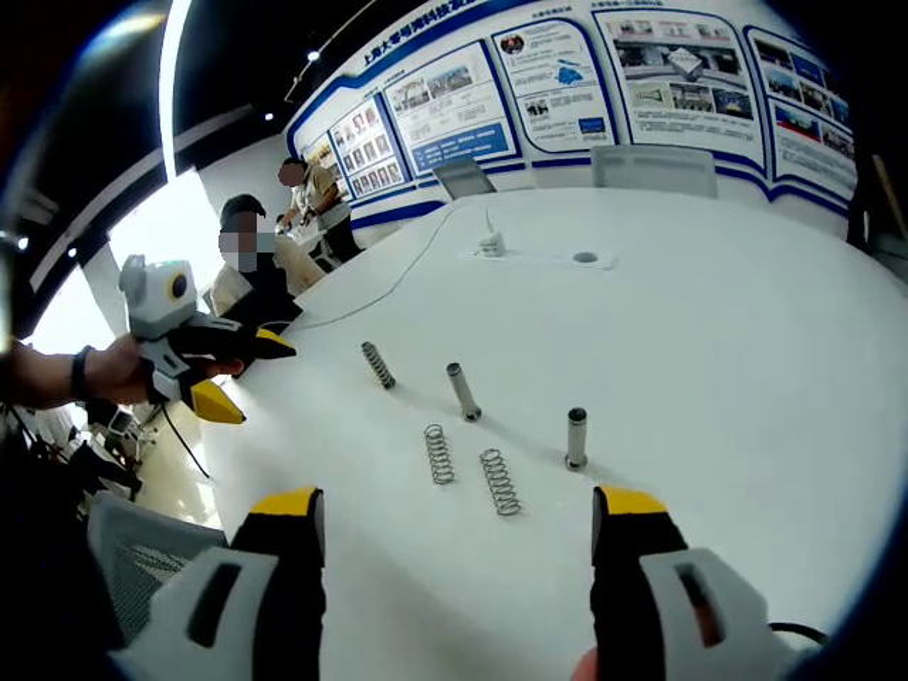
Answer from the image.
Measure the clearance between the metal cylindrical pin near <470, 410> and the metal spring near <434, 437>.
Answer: 22 millimetres
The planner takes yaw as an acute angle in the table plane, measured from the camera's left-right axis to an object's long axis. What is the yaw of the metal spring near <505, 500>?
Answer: 79 degrees
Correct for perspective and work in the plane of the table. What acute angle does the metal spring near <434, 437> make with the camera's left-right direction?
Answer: 76 degrees
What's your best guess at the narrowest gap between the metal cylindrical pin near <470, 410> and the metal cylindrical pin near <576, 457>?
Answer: 83 millimetres
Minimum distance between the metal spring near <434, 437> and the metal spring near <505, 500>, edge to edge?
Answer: 23 millimetres
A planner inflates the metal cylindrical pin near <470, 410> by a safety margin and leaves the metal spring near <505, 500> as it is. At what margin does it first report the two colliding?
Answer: 37 millimetres
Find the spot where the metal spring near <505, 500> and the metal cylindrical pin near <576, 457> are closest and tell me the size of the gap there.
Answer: 41 millimetres
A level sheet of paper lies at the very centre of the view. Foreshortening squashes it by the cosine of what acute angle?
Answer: 56 degrees
